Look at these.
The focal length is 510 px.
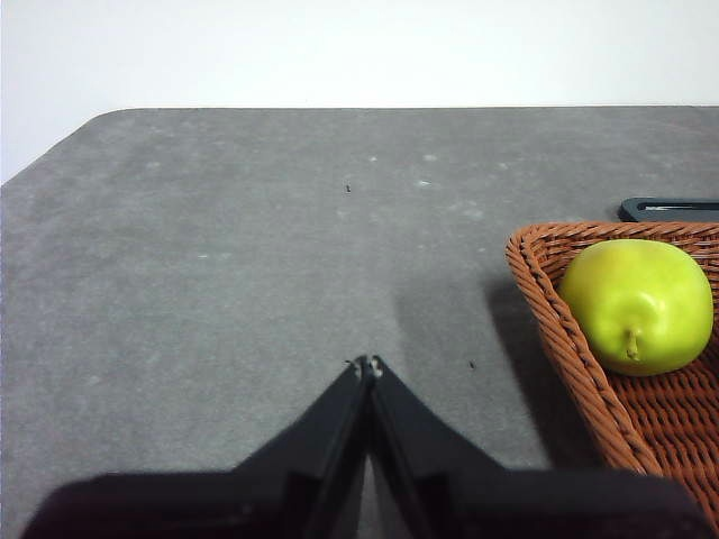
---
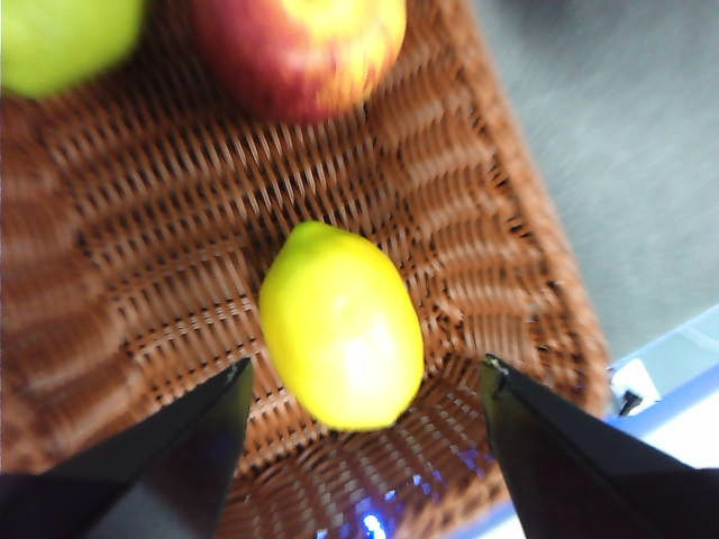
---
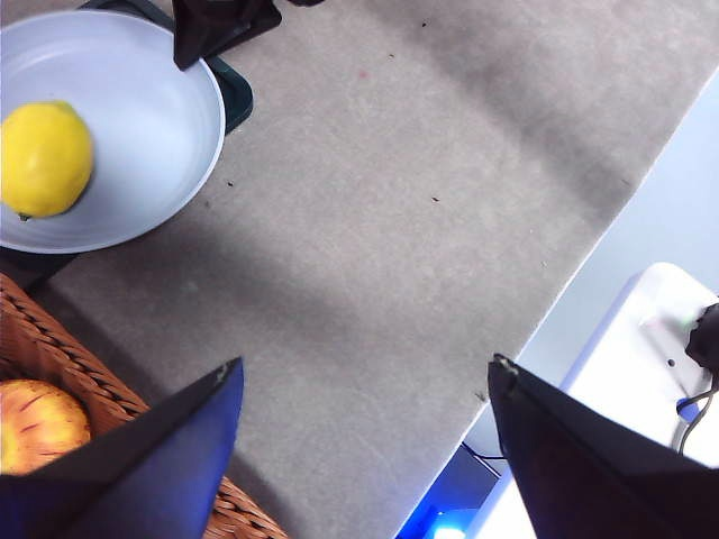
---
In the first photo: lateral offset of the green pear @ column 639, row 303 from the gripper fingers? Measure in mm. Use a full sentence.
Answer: The left/right gap between the gripper fingers and the green pear @ column 639, row 303 measures 124 millimeters to the right.
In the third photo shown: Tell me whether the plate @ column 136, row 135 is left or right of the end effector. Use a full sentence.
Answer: Horizontally, the plate @ column 136, row 135 is offset from the gripper to the left.
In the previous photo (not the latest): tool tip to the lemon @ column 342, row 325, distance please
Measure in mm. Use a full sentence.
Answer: The lemon @ column 342, row 325 lies roughly 45 millimeters from the fingertips.
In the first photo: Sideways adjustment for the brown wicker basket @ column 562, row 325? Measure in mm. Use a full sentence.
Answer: Measured left/right from the fingertips, the brown wicker basket @ column 562, row 325 sits 88 millimeters to the right.
